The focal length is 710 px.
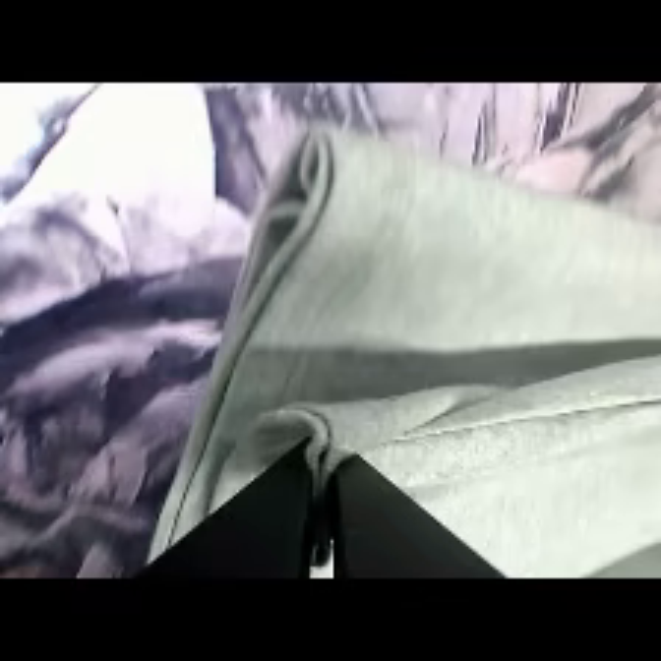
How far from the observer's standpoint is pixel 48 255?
0.528ft

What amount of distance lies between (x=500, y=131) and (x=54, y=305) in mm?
145

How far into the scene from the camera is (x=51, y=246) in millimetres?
161

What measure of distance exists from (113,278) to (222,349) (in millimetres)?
40

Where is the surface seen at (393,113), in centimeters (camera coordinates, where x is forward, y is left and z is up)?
(19.7, -2.3, 6.4)

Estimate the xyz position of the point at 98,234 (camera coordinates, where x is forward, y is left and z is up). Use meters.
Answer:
(0.166, 0.049, 0.025)

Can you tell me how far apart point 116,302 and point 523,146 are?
5.59 inches

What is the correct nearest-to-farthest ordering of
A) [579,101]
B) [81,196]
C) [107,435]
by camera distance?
[81,196], [107,435], [579,101]

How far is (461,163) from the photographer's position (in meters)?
0.219

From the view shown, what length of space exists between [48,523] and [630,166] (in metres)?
0.240

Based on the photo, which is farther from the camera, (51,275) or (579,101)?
(579,101)

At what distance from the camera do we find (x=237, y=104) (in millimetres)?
170

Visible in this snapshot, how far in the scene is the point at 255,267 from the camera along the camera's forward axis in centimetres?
19.3

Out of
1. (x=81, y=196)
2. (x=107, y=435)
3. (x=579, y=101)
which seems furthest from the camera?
(x=579, y=101)

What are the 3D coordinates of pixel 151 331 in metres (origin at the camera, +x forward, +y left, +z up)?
(0.186, 0.041, 0.003)

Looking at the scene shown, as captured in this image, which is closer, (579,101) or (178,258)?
(178,258)

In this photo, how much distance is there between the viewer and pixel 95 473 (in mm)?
197

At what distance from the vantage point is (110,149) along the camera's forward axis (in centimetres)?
15.8

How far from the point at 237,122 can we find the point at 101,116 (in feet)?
0.110

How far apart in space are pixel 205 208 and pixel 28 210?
43 mm

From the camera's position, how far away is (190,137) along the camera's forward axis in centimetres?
16.7

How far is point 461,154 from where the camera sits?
0.719 feet
